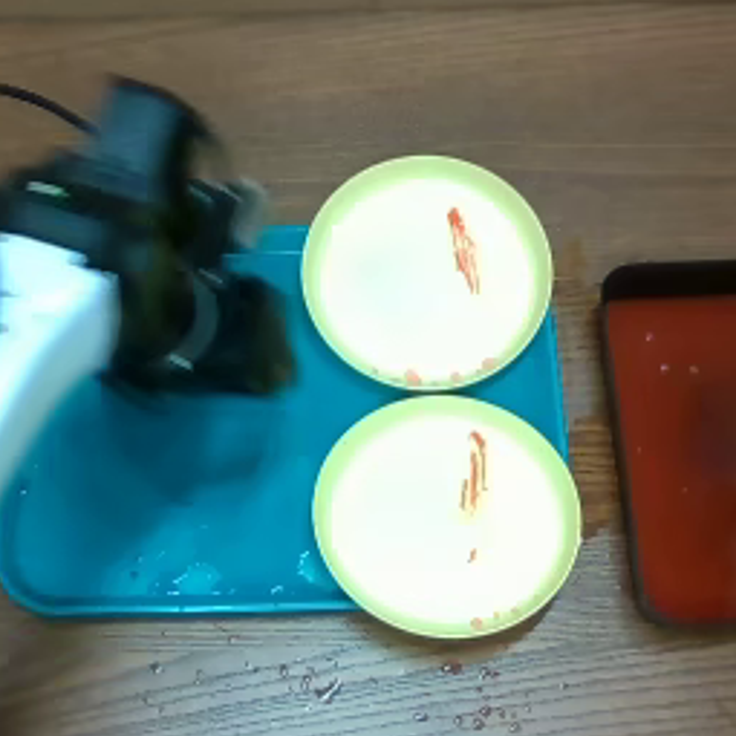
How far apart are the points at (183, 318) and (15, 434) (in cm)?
20.1
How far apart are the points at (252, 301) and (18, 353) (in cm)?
23.9
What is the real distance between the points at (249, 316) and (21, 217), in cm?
19.2
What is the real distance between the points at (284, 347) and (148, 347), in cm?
12.4
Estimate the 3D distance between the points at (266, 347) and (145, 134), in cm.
15.5
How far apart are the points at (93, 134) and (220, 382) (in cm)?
16.5
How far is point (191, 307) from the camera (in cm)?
73.8
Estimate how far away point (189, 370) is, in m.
0.767
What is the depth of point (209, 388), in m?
0.773
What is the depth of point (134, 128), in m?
0.672
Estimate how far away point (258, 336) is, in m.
0.775
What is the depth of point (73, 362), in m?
0.595
